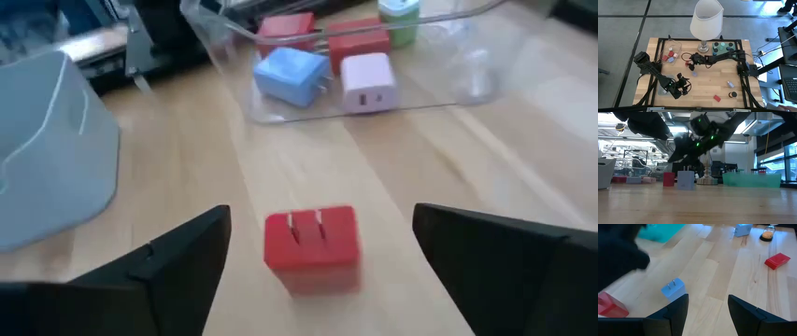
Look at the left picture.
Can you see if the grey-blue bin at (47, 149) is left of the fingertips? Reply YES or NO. YES.
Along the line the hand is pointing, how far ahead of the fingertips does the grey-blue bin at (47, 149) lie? 92 mm ahead.
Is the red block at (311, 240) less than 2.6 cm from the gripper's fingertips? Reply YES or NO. NO.
